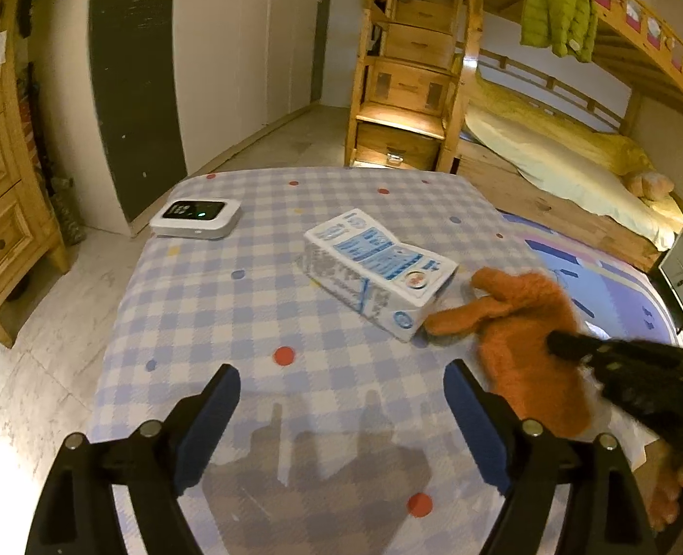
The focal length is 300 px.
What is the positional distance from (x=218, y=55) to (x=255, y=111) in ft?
1.694

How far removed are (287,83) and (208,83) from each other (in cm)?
87.8

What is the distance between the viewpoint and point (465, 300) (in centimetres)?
24.6

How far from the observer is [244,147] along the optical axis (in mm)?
1521

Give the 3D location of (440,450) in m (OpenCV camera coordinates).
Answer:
(0.061, 0.105, 0.154)

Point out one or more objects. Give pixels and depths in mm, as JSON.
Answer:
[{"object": "bunk bed", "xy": [561, 157], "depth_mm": 1105}, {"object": "orange cloth", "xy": [522, 347], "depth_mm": 180}, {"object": "checked tablecloth", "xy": [245, 313], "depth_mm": 217}]

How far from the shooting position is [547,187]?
109.8 cm

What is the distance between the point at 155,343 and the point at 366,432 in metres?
0.162

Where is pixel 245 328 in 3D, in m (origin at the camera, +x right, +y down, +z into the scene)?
(-0.070, 0.036, 0.207)

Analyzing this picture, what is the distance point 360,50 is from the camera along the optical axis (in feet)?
3.210

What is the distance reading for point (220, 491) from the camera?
0.408 ft

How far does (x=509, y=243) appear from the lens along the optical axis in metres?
0.325

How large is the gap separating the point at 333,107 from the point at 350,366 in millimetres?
2702

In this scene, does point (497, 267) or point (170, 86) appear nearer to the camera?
point (497, 267)

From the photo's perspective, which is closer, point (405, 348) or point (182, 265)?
point (405, 348)

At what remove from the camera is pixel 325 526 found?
0.385ft

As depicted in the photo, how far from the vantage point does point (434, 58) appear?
1.434 meters

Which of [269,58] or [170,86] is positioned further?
[269,58]
